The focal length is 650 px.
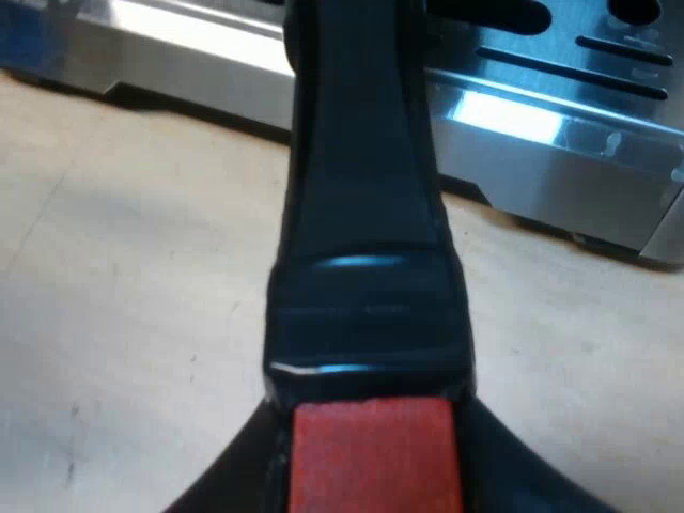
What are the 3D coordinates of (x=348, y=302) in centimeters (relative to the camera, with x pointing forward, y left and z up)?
(8.6, 0.0, -0.5)

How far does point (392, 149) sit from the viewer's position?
0.101 meters

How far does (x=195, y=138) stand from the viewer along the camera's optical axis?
0.300 metres

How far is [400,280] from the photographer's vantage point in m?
0.087

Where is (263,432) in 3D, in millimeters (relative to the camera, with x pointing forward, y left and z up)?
(83, 11, -21)

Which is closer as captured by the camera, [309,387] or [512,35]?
[309,387]

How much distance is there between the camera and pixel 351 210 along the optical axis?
0.310ft

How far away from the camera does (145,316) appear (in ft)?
0.853

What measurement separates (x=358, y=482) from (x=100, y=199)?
0.797ft

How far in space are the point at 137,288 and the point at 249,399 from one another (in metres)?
0.067

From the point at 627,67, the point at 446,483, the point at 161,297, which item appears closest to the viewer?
the point at 446,483

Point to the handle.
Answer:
(363,213)

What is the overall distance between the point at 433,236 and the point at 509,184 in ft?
0.525

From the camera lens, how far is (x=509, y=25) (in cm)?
25.1

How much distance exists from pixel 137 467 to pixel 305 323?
176mm

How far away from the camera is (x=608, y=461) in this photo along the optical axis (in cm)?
23.2

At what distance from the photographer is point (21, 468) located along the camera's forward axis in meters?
0.234

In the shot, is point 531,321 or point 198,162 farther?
point 198,162
